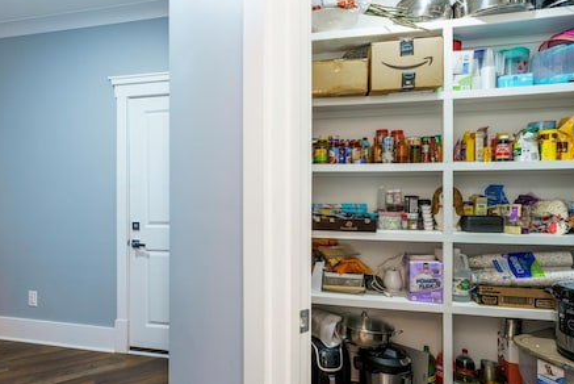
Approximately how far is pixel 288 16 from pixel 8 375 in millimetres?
2834

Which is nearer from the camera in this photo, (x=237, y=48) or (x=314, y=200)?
(x=237, y=48)

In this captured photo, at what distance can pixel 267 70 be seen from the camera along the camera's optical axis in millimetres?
873

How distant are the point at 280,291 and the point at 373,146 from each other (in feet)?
5.35

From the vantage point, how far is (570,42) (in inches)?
81.5

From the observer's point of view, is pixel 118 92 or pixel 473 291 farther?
pixel 118 92

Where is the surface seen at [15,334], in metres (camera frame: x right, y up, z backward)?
(-2.25, -1.18, -2.80)

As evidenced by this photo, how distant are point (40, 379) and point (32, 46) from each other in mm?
2517

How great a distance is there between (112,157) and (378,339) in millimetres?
2268

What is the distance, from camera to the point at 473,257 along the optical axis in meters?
2.32

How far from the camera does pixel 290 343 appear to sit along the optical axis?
0.88m

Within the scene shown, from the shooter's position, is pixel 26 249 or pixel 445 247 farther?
pixel 26 249

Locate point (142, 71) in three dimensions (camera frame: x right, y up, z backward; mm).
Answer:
(-1103, 909, -2714)

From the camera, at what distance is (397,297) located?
7.31ft

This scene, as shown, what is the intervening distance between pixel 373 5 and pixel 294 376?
2044 mm

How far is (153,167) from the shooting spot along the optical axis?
2.73 meters

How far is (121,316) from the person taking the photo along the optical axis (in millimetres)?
2708

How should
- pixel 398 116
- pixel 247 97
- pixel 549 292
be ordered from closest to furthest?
pixel 247 97 → pixel 549 292 → pixel 398 116

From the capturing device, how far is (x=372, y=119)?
2496mm

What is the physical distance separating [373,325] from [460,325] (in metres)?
0.55

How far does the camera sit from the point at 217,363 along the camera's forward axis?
1062mm

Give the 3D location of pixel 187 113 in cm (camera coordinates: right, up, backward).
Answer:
(-36, 28, -128)

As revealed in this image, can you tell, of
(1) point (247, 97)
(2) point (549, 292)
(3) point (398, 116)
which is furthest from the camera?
(3) point (398, 116)
